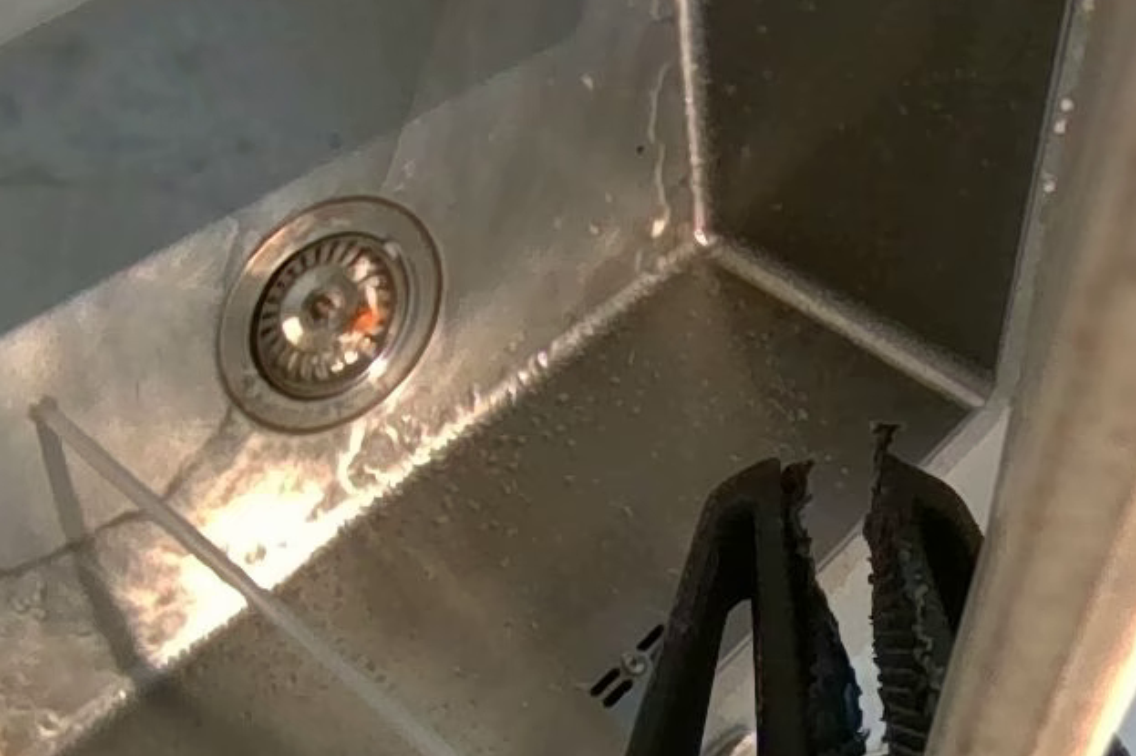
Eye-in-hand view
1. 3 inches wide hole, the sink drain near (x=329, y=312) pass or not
no
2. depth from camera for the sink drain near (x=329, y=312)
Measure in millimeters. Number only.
530
